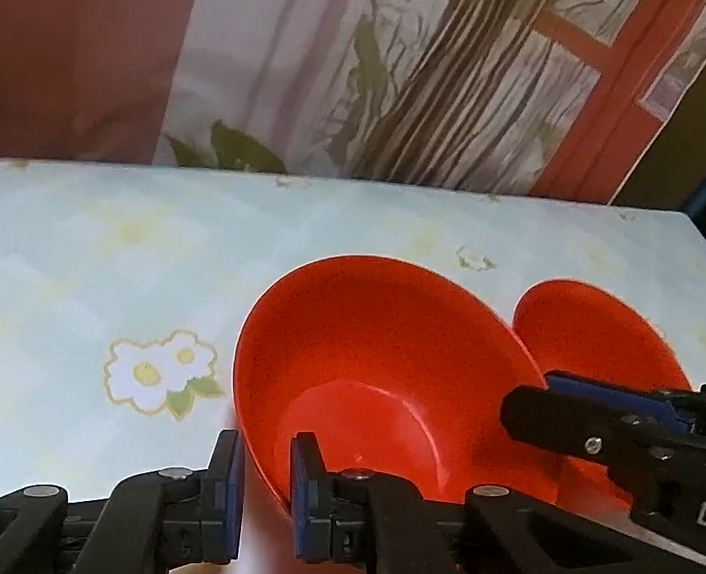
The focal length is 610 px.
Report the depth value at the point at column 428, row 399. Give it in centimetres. 21.8 centimetres
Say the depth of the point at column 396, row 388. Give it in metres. 0.219 metres
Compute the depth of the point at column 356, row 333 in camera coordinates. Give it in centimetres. 21.3 centimetres
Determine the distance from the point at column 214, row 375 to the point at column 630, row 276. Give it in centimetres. 31.1 centimetres
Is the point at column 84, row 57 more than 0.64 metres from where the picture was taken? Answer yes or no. No
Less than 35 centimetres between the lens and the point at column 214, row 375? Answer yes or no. Yes
